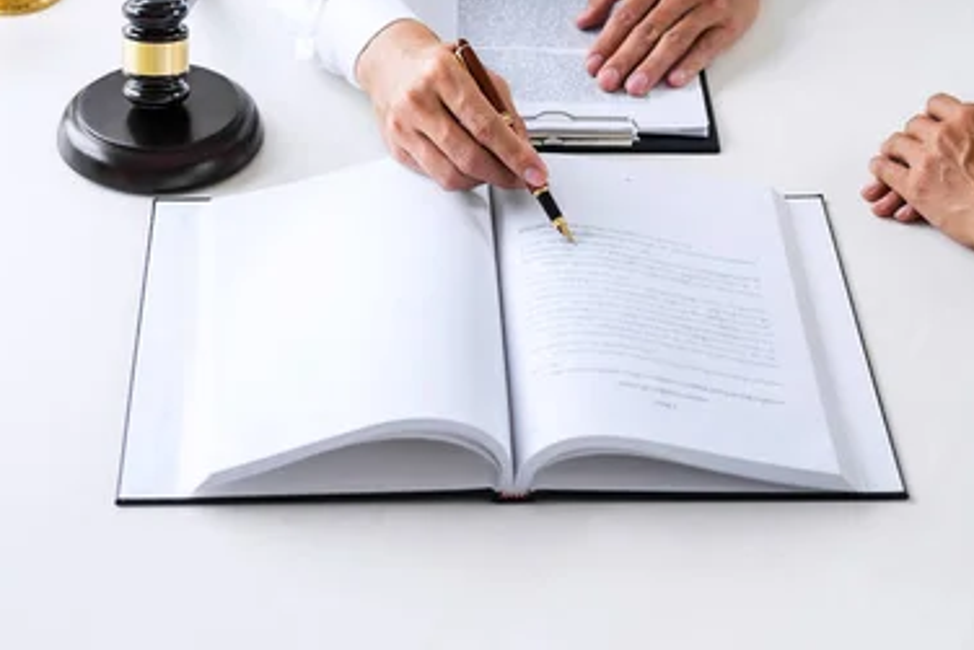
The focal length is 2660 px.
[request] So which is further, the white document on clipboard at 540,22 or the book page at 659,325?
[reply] The white document on clipboard
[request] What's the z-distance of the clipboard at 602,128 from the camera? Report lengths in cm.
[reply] 176.4 cm
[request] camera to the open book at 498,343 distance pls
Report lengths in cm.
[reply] 154.1 cm
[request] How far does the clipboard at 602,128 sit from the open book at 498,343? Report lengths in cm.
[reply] 26.6 cm
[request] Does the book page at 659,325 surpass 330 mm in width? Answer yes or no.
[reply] No
